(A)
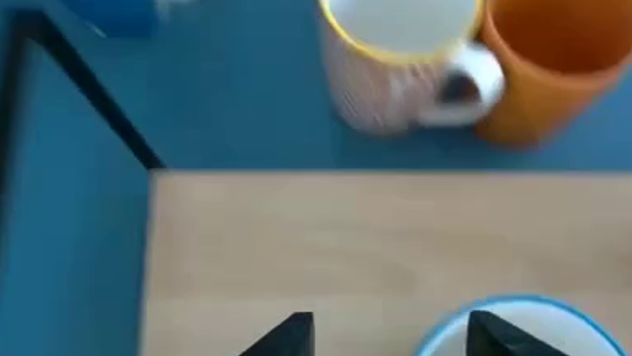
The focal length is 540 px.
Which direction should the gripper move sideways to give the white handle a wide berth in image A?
left

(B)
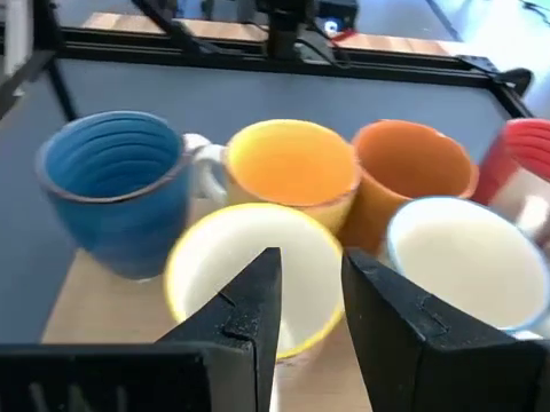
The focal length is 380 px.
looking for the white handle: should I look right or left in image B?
right

